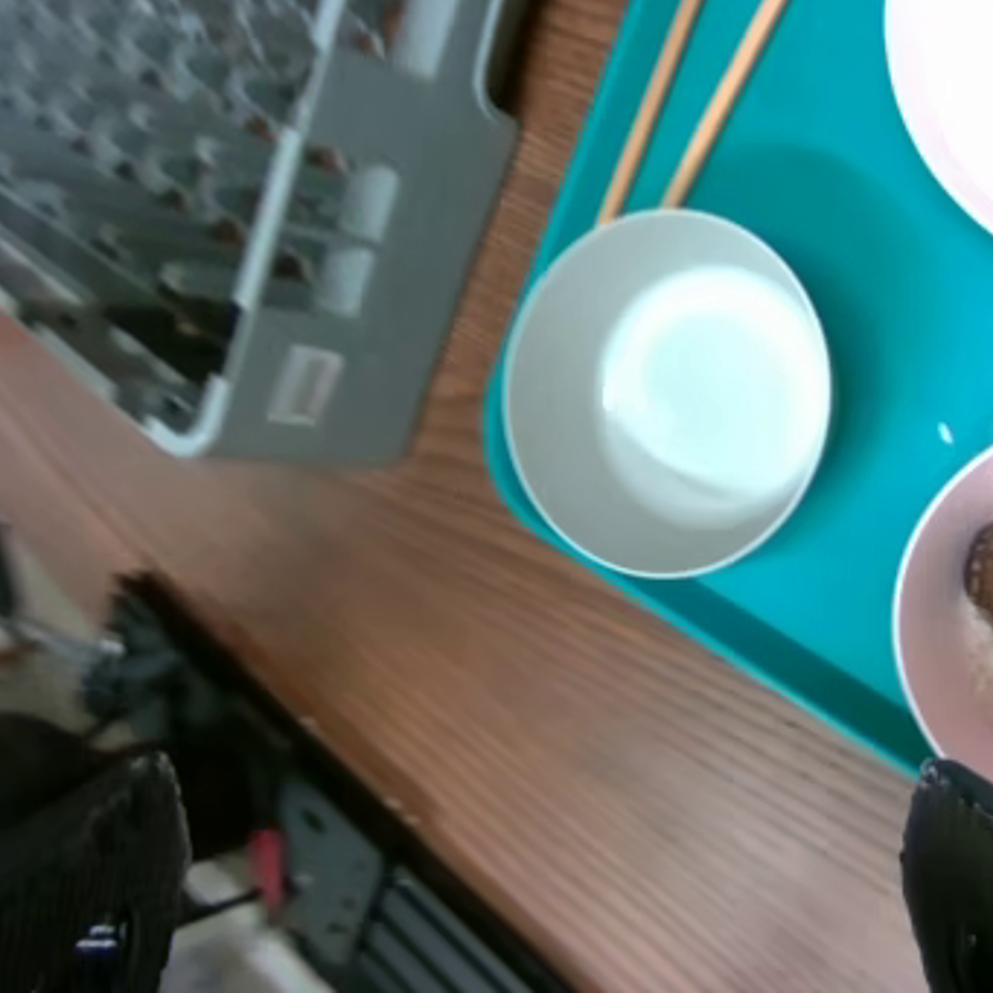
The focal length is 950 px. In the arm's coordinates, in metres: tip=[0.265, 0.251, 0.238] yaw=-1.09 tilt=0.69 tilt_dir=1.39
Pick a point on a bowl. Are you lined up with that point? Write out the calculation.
Bowl: at (668, 377)
Spot straight below the gripper: (949, 571)
Offset right in the image ≈ -0.104 m
Offset up in the image ≈ 0.062 m
Image right, in the arm's axes = (cos(yaw), sin(yaw)) = (cos(-1.09), sin(-1.09)) = (0.462, -0.887)
Image up, in the arm's axes = (-sin(yaw), cos(yaw)) = (0.887, 0.462)
Move = offset right · image right + offset up · image up = -0.104 · (0.462, -0.887) + 0.062 · (0.887, 0.462) = (0.007, 0.121) m
Target = tip + move = (0.265, 0.251) + (0.007, 0.121) = (0.272, 0.372) m
Distance to move = √(0.007² + 0.121²) = 0.121 m
Lined up (within 0.02 m)? 0.121 ≥ 0.02, so no
